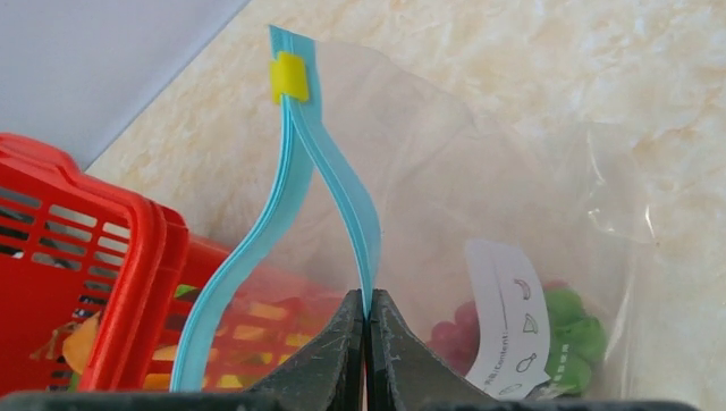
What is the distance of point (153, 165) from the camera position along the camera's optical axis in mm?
674

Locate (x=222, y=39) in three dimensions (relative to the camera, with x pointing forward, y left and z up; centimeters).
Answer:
(66.1, 18.3, 21.7)

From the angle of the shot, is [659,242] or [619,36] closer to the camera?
[659,242]

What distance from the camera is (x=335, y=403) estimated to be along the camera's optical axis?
0.07 metres

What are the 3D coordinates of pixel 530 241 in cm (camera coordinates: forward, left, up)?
(36.1, -12.5, -2.7)

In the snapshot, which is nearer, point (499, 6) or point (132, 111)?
point (499, 6)

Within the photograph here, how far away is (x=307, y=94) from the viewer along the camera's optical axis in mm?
149

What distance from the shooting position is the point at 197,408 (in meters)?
0.03

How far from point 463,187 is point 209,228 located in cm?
31.4

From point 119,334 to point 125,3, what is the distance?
21.82 inches

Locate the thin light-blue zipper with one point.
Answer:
[337, 184]

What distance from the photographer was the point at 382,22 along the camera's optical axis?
506 mm

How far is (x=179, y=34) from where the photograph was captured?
2.277 feet

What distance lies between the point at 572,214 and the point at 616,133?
2.57 inches

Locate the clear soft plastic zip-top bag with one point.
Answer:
(501, 195)

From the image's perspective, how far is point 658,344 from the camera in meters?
0.29

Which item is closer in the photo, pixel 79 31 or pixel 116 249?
pixel 116 249

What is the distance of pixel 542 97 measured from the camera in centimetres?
38.5

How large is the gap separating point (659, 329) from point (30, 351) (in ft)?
1.73
